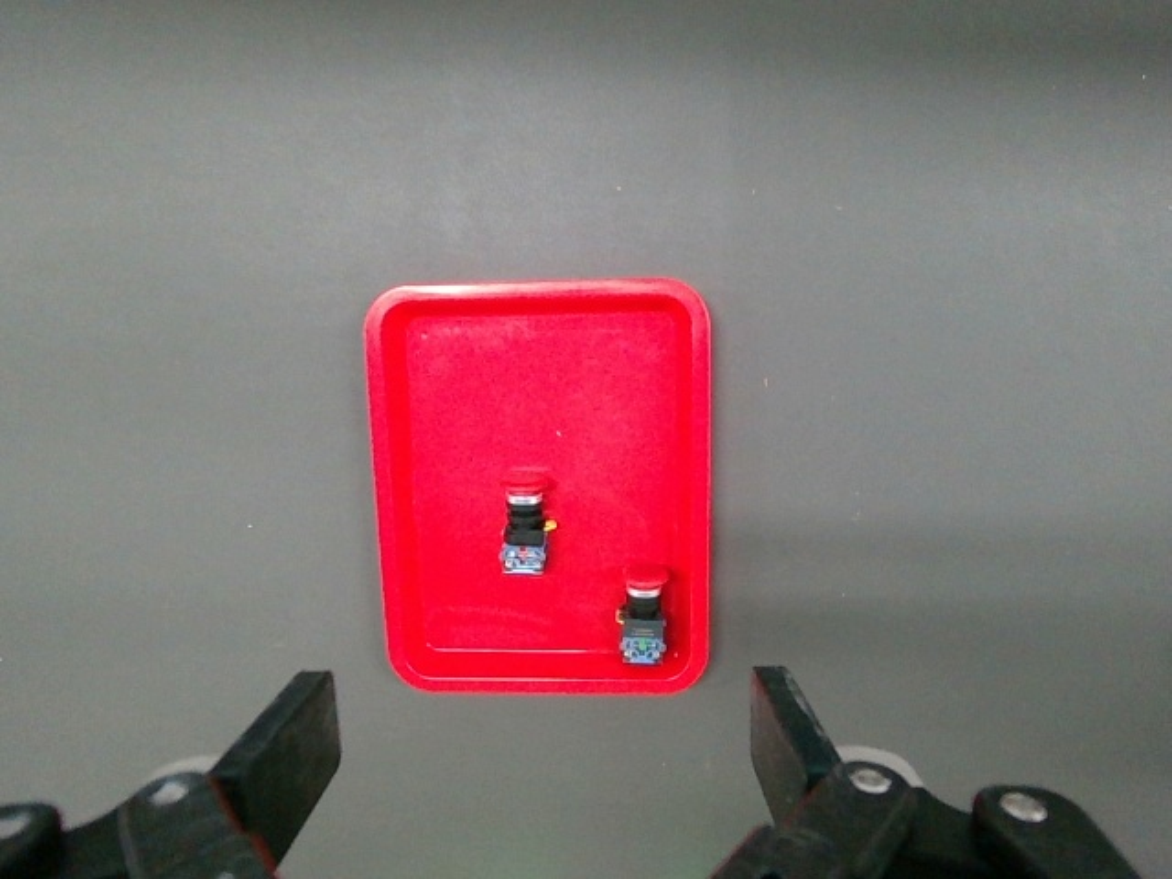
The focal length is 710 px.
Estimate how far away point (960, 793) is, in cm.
61.1
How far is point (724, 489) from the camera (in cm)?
58.0
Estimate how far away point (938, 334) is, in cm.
55.0
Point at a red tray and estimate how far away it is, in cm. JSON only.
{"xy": [563, 379], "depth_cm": 57.1}
